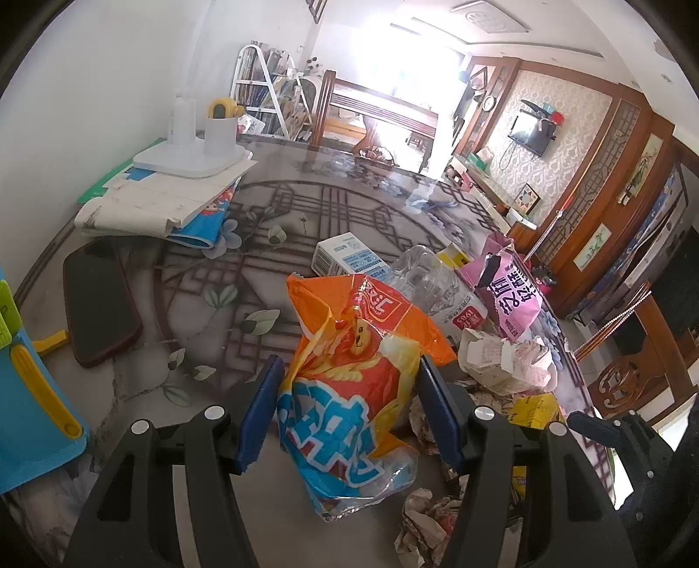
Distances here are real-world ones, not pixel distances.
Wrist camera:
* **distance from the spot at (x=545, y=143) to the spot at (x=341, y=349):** 3.38 m.
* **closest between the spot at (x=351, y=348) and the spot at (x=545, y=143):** The spot at (x=351, y=348).
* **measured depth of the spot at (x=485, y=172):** 3.07 m.
